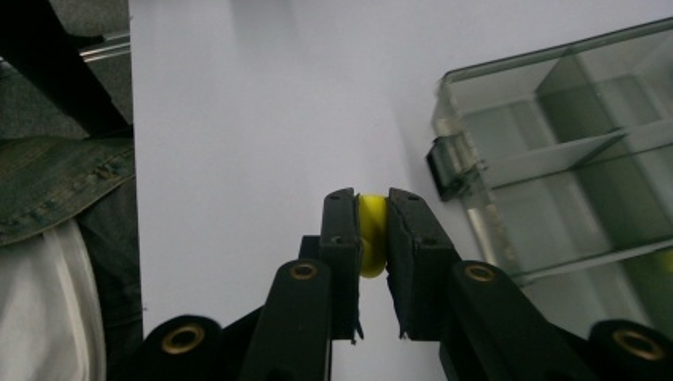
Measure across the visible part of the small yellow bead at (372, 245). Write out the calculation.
True size ~ 2.2 cm
Edges: (372, 194), (372, 277)
Size in pixels = 277 - 194 = 83 px
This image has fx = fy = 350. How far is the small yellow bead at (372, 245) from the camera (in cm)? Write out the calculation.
Distance = focal length * true size / size in pixels = 350 * 2.2 / 83 = 9.3 cm
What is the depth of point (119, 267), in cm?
30.5
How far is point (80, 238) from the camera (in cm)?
29.7
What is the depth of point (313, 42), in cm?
22.8
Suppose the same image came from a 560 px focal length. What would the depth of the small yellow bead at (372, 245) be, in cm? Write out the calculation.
Distance = focal length * true size / size in pixels = 560 * 2.2 / 83 = 14.8 cm
